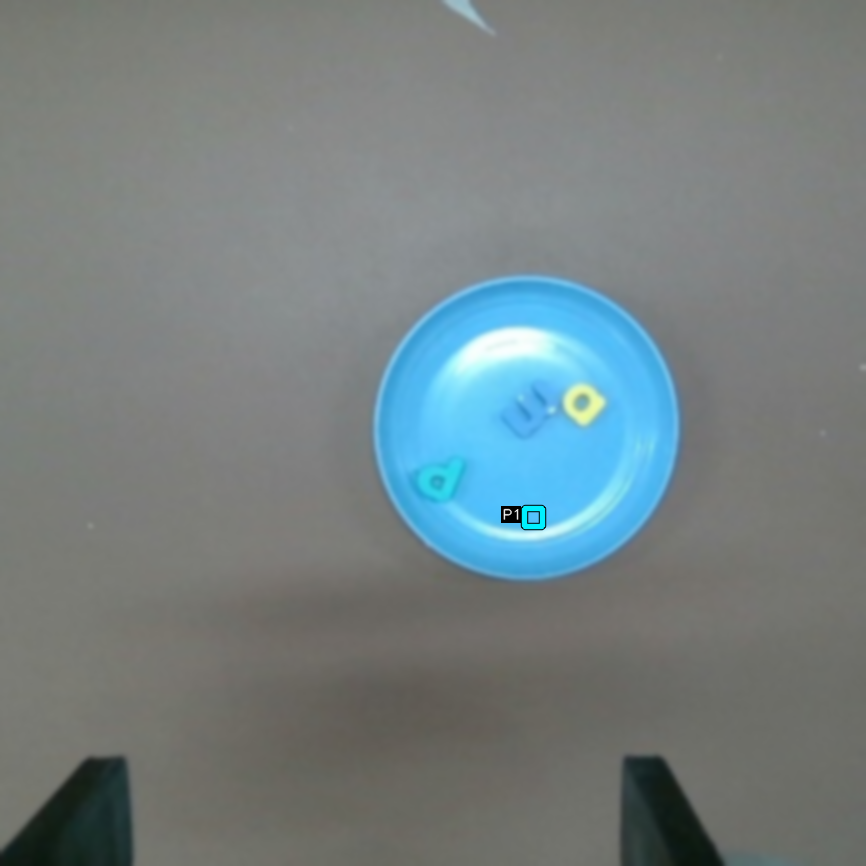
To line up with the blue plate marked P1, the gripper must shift right.
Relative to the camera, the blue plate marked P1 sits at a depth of 56 centimetres.
